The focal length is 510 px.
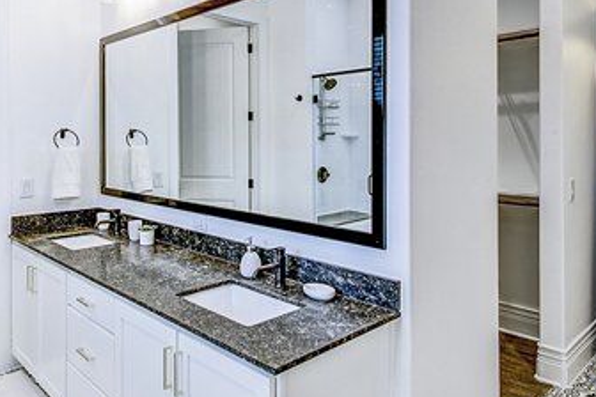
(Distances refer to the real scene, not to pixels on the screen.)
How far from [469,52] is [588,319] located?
7.11 feet

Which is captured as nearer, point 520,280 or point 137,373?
point 137,373

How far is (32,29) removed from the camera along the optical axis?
9.99 feet

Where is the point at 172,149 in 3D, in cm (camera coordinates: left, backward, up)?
(68, -278, 27)

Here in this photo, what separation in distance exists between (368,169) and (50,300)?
70.4 inches

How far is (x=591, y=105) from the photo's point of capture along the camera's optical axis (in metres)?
3.18

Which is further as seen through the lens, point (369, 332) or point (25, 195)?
point (25, 195)

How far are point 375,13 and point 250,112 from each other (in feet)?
2.62

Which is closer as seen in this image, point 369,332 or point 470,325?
point 369,332

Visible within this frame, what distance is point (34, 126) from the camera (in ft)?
10.3

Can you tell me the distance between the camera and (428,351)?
6.10 ft

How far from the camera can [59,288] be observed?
98.9 inches

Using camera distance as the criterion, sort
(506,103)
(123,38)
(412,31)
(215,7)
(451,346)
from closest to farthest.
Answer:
(412,31) → (451,346) → (215,7) → (123,38) → (506,103)

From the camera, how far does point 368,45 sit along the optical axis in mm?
1766

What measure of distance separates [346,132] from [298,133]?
262 millimetres

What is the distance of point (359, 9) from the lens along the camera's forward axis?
178 cm

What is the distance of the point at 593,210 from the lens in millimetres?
3283

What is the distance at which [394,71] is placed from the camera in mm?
1706

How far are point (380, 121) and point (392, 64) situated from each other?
0.20m

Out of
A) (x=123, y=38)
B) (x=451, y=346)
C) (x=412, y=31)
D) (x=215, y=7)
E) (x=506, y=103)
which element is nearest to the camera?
(x=412, y=31)

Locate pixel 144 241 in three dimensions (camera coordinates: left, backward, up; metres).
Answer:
(0.83, -2.82, -0.23)

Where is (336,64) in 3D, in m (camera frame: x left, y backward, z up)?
(-0.15, -1.91, 0.51)

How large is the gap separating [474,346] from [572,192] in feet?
4.41
